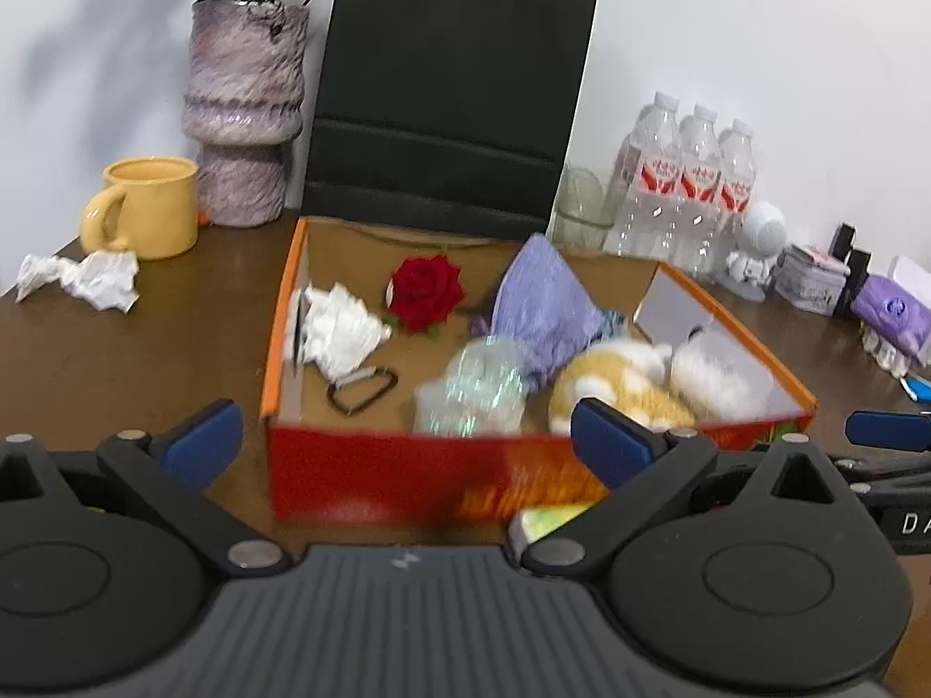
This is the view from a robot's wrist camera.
(1) Which direction, right or left, would you tug the tissue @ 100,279 to get it nearer the middle of the image?
Solution: right
(2) If the box drawn around the yellow mug is expanded until it covers the red rose @ 423,291 too, which vertical edge of the box stays where it was, the right or left one?
Solution: left
(3) If you cut out the red rose @ 423,291 and the yellow mug and pasted them in a row keeping their left-to-right order, which would be leftmost, the yellow mug or the red rose @ 423,291?
Solution: the yellow mug
(4) Suppose the image is cut down the middle and the two halves trade places. Would the tissue then sit in the right-hand half?
Solution: yes
